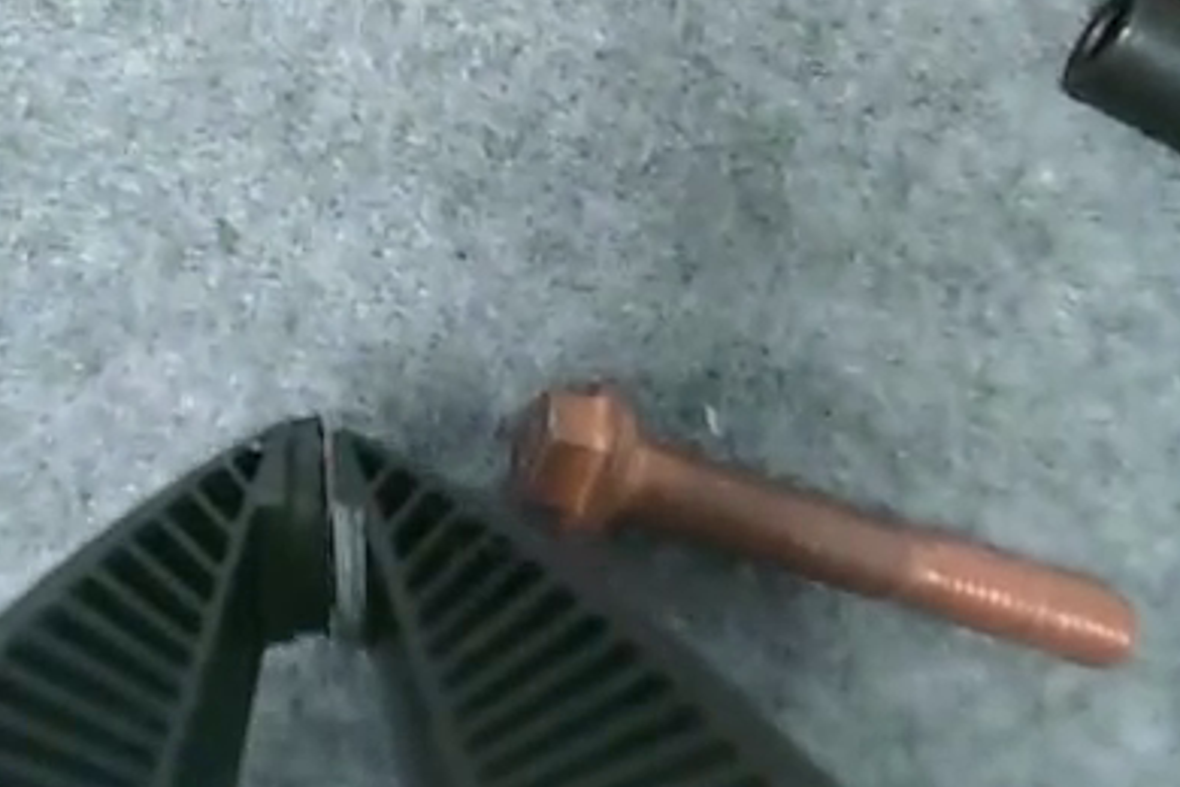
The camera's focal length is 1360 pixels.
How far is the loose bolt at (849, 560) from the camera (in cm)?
15.7
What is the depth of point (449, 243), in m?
0.176
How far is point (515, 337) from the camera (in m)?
0.172
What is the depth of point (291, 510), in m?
0.113
